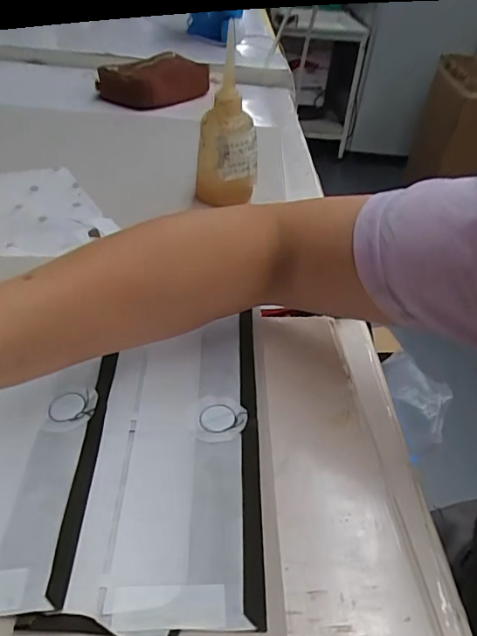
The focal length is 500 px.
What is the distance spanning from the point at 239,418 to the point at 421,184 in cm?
17.4

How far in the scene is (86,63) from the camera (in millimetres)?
947

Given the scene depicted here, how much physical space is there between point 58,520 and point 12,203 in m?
0.384

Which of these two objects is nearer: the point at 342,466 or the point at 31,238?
the point at 342,466

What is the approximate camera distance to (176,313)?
0.996 ft

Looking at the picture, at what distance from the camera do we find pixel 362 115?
2599mm

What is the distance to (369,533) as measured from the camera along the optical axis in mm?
260

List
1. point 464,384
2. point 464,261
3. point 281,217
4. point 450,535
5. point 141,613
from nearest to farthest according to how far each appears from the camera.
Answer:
point 141,613 → point 464,261 → point 281,217 → point 450,535 → point 464,384

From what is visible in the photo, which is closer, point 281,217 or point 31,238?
point 281,217

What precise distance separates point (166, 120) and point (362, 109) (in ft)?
6.773

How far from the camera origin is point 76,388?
31.7 centimetres

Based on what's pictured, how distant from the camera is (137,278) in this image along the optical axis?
0.902 feet

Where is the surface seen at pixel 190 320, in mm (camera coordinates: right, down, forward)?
(-30, 1, 316)

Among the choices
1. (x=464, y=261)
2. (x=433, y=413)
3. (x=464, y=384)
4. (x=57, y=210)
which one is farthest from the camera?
(x=464, y=384)

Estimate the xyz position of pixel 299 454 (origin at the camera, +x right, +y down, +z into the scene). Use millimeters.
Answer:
(36, 81, 298)

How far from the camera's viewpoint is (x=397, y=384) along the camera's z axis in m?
0.837

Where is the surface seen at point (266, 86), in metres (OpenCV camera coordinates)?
(0.059, -0.477, 1.042)

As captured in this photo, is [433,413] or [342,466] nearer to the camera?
[342,466]

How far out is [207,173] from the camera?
0.557 m

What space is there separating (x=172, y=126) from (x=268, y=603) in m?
0.753

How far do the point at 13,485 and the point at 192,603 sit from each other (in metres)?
0.117

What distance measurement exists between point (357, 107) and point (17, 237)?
241.1 centimetres

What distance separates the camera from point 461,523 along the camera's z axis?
46.5 cm
